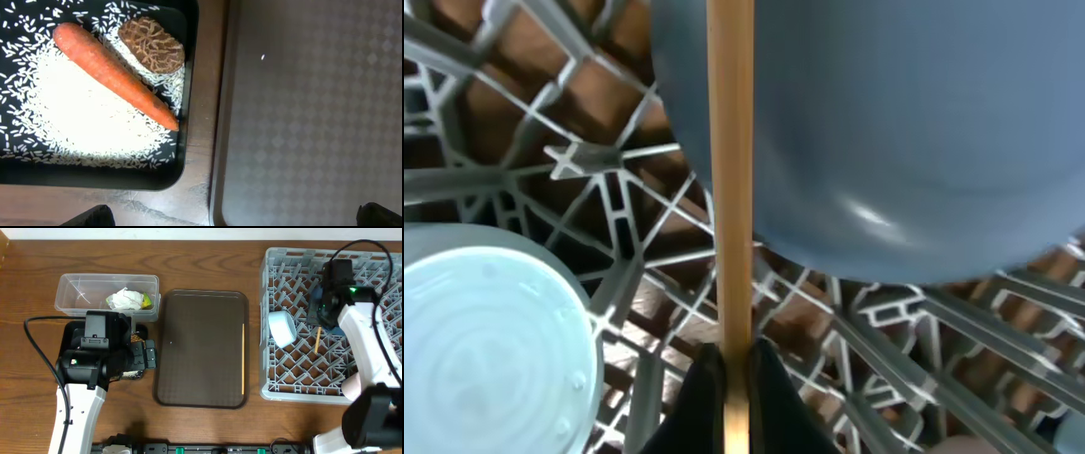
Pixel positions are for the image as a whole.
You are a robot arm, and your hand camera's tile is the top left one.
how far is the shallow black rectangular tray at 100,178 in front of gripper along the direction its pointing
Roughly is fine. Close to 5 in.
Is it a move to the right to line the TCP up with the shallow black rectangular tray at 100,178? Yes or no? No
